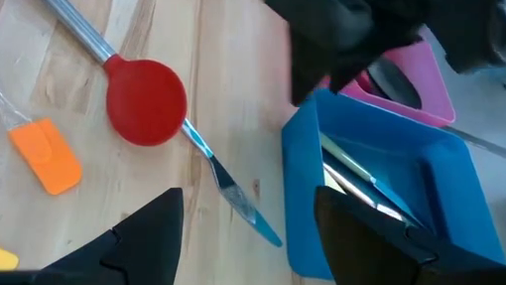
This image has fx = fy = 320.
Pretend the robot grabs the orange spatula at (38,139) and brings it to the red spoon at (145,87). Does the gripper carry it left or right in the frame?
right

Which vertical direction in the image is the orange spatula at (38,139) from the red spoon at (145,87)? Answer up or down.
down

